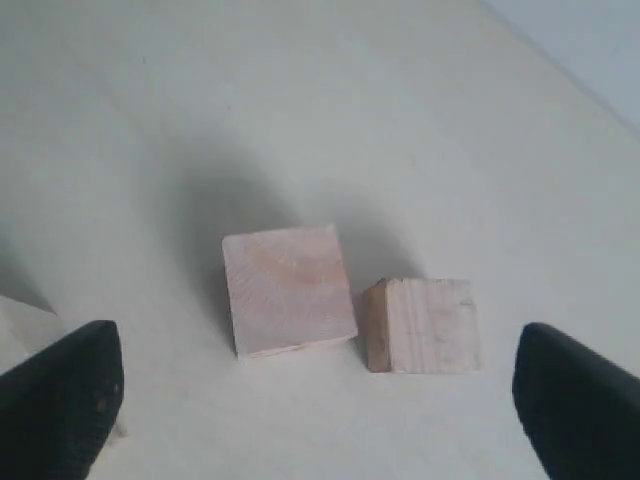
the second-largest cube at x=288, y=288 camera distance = 0.247 metres
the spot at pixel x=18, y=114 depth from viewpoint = 0.317 metres
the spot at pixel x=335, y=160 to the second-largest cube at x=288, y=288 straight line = 0.119 metres
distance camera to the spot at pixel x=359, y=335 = 0.303 metres
